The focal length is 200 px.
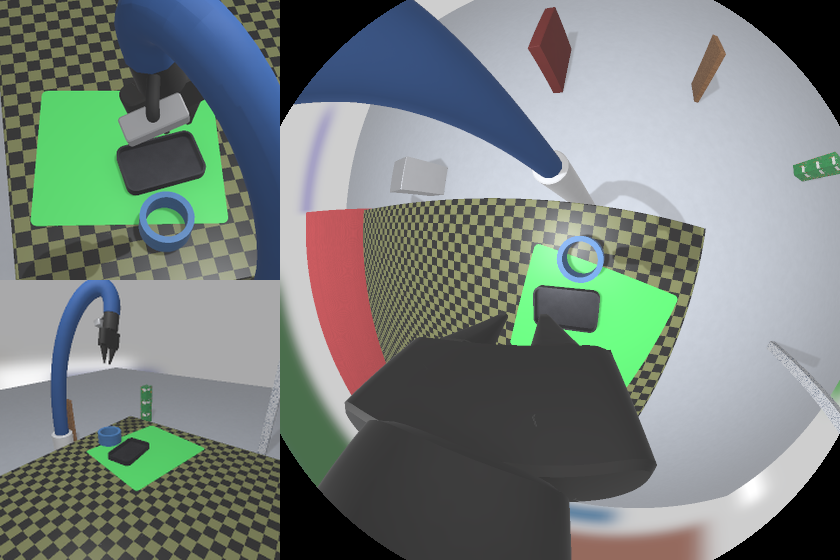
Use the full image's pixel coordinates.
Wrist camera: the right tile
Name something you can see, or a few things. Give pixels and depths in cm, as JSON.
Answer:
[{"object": "tray", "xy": [568, 307], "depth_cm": 49.0}]

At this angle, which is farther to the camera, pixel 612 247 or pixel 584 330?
pixel 584 330

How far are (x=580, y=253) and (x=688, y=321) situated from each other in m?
1.01

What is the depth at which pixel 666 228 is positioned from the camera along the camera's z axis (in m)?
0.39

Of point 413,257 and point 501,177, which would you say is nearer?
point 413,257

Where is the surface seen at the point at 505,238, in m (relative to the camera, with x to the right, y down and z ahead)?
(-0.142, -0.108, 0.498)

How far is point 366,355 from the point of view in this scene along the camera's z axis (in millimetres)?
812

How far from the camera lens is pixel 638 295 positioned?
441mm

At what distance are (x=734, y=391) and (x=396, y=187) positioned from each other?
300.4cm

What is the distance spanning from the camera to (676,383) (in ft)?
3.75

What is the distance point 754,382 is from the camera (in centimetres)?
94.8

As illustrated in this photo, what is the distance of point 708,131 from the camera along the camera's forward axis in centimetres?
73.9

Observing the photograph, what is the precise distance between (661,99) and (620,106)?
0.958ft

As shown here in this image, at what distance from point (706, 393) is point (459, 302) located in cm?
177.7

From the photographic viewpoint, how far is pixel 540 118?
3.271 feet

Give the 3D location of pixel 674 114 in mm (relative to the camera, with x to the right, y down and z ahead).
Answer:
(707, -1021, 777)

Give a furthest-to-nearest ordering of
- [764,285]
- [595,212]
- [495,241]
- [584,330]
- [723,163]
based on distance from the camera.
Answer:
[764,285] > [723,163] > [495,241] > [584,330] > [595,212]

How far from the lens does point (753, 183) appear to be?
725 millimetres
